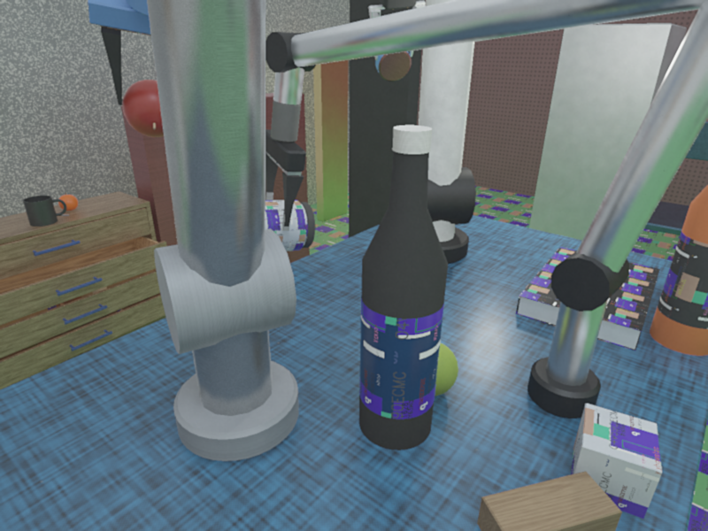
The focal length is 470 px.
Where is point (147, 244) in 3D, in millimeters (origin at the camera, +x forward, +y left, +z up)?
(1905, 838, 84)

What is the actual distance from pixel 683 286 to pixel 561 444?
0.934ft

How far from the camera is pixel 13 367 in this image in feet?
5.001

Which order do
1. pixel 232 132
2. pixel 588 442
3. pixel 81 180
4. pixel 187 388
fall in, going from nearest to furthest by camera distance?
pixel 232 132 < pixel 588 442 < pixel 187 388 < pixel 81 180

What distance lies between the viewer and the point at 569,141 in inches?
67.38

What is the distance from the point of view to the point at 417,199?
0.378m

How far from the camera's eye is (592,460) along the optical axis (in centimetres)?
39.7

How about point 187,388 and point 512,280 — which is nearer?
point 187,388

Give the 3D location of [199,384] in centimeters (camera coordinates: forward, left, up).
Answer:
(45.6, 15.0, -11.6)

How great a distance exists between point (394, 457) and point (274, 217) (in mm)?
453

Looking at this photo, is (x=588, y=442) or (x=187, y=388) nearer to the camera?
(x=588, y=442)

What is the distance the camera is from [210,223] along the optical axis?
354 mm

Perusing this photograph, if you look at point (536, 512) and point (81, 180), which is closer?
point (536, 512)

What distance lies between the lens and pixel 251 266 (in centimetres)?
39.5

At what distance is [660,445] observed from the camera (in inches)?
18.50

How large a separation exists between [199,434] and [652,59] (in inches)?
67.27

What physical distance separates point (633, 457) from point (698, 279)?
305mm

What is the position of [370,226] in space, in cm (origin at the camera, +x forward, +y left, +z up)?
(224.5, -7.8, 18.8)

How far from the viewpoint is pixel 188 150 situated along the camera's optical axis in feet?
1.058

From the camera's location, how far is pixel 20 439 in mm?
469

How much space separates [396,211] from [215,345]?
0.199 metres

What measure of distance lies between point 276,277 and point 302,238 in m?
0.402

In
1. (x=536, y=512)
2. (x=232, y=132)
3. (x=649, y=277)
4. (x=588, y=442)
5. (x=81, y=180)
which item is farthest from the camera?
(x=81, y=180)
